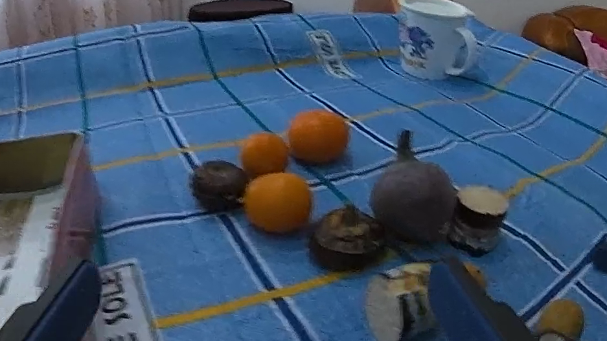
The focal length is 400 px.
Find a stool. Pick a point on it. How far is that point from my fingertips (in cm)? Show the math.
Where the fingertips would meet: pixel (261, 251), depth ≈ 13.1 cm
Stool: pixel (232, 8), depth ≈ 214.6 cm
Ahead = object depth - fingertip depth = 214.6 - 13.1 = 201.5 cm
Right of the fingertips ≈ -16.7 cm
Down from the fingertips ≈ -83.1 cm
Distance = √(ahead² + right² + down²) = √(201.5² + (-16.7)² + (-83.1)²) = 218.6 cm
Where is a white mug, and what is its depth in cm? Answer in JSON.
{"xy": [434, 33], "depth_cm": 44.4}
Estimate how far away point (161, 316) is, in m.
0.171
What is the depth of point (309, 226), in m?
0.232
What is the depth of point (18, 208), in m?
0.240
